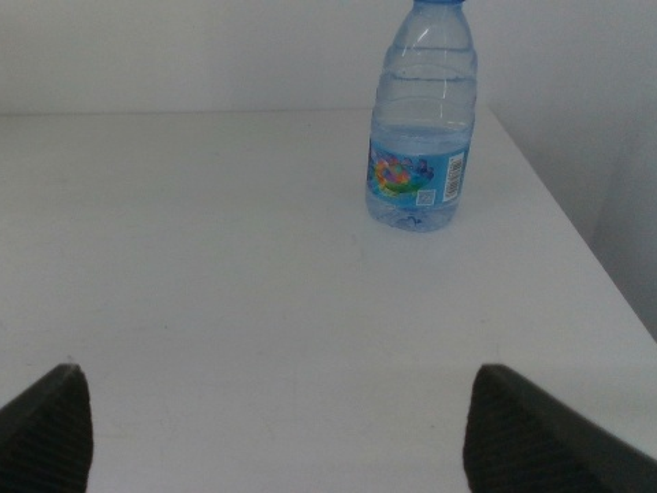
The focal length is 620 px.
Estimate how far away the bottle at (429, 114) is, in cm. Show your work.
Actual span ≈ 6.3 cm
Edges: (373, 106), (472, 120)
Span in the image = sqrt((472 - 373)^2 + (120 - 106)^2) = 100 px
Distance = focal length * actual span / span in the image = 620 * 6.3 / 100 = 39.1 cm
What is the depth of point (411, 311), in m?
0.371
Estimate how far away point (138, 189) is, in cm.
49.6
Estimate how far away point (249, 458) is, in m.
0.290
